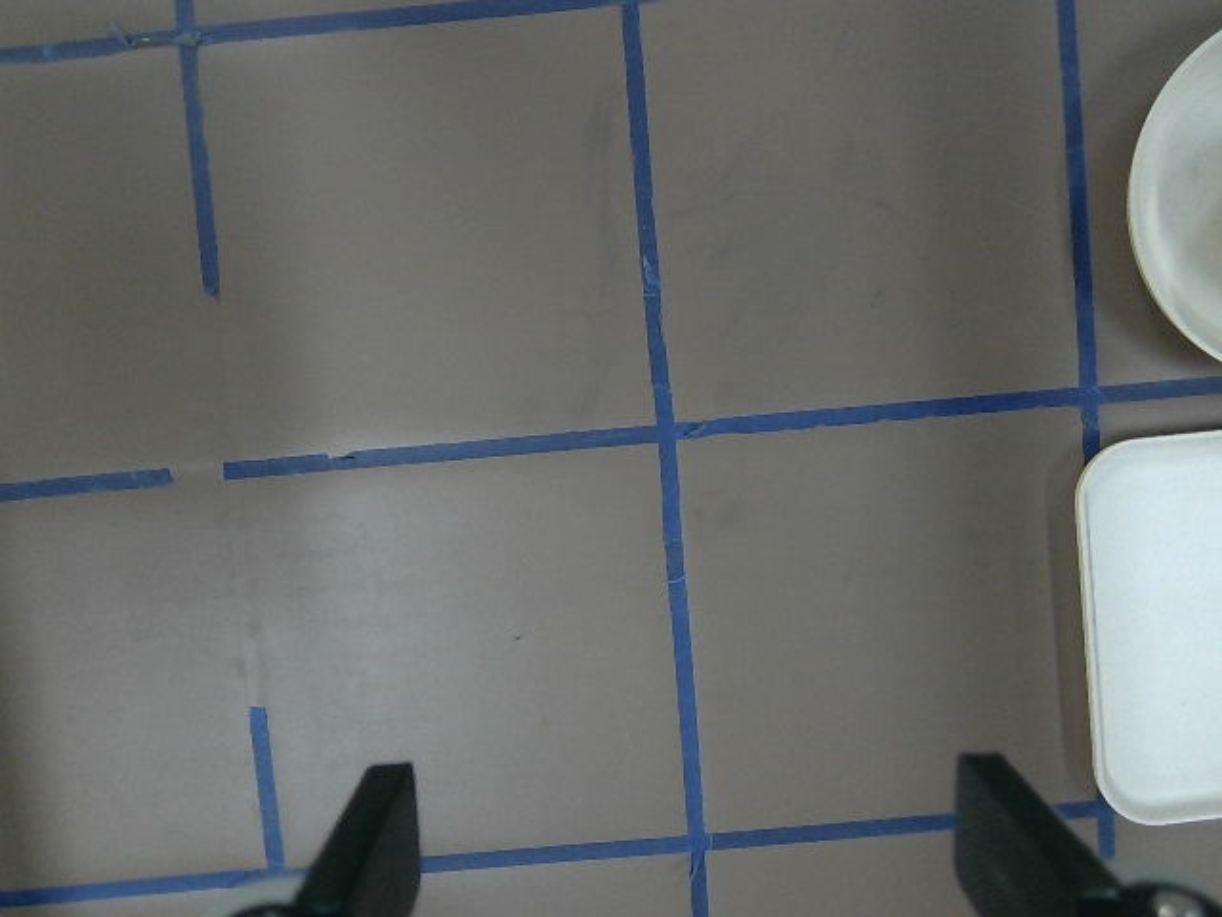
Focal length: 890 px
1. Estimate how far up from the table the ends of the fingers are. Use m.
The tips are 0.342m up.
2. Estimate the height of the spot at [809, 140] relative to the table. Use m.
It's 0.000m up.
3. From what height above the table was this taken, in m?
It's 0.497m up.
